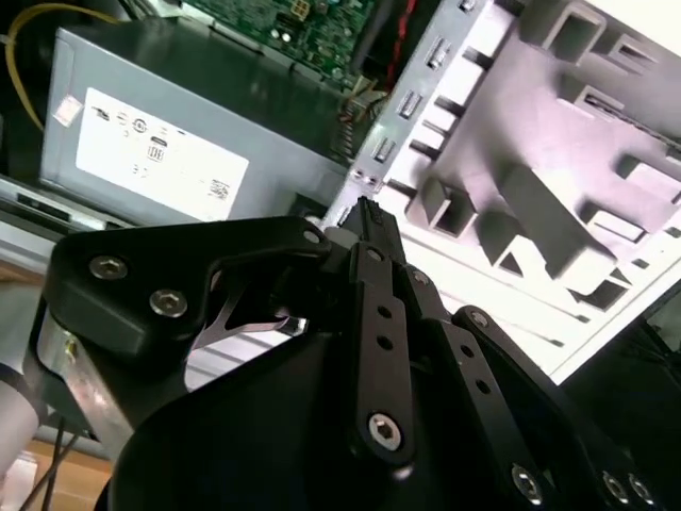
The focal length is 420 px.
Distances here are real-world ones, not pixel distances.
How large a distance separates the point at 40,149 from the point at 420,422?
0.266m

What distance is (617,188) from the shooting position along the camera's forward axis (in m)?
0.361

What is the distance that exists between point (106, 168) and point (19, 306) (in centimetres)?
31.3

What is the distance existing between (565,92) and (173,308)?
1.120 ft

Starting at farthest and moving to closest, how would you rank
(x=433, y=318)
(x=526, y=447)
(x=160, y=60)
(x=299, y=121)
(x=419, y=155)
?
(x=419, y=155)
(x=299, y=121)
(x=160, y=60)
(x=433, y=318)
(x=526, y=447)

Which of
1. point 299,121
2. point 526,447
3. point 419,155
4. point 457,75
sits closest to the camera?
point 526,447

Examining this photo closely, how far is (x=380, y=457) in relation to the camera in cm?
6.1

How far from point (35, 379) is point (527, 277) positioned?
412 mm

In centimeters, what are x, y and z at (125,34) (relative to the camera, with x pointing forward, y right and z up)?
(20.9, -10.8, 10.9)

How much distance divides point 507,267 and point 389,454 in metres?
0.335

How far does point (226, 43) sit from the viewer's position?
296 mm

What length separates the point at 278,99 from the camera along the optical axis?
243mm

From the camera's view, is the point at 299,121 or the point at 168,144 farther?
the point at 299,121

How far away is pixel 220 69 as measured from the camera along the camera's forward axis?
9.36 inches

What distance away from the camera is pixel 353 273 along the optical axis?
11.1cm

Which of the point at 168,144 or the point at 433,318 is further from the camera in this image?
the point at 168,144

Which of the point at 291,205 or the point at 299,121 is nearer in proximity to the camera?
the point at 291,205

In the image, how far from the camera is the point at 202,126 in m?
0.197

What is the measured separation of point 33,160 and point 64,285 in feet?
0.685

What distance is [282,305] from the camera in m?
0.112

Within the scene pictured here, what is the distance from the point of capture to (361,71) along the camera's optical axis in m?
0.182

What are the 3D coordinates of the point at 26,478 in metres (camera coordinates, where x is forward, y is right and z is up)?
(0.804, -0.603, -0.436)

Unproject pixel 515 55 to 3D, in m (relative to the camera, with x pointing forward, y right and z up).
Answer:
(0.311, 0.131, 0.146)
